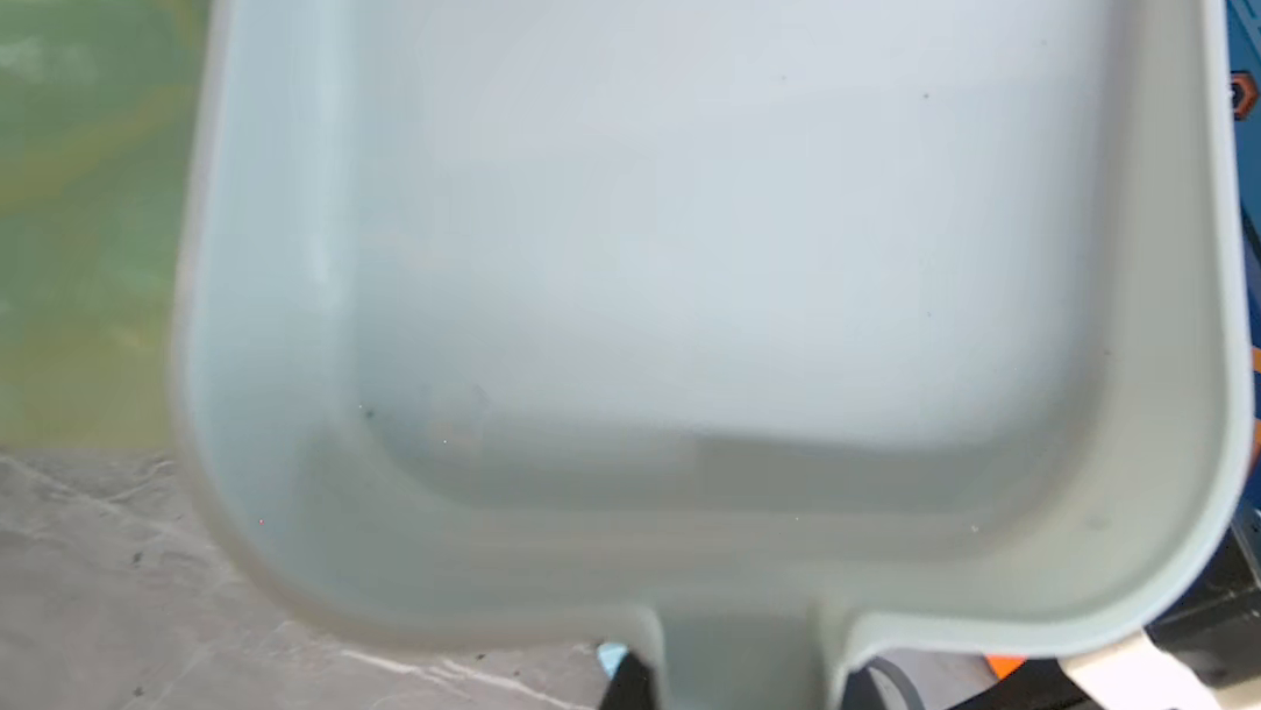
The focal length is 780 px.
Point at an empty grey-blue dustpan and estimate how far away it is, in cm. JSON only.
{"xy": [703, 170], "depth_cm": 10.9}
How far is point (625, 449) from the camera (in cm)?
10.5
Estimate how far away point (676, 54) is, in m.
0.110
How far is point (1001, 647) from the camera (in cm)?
8.5
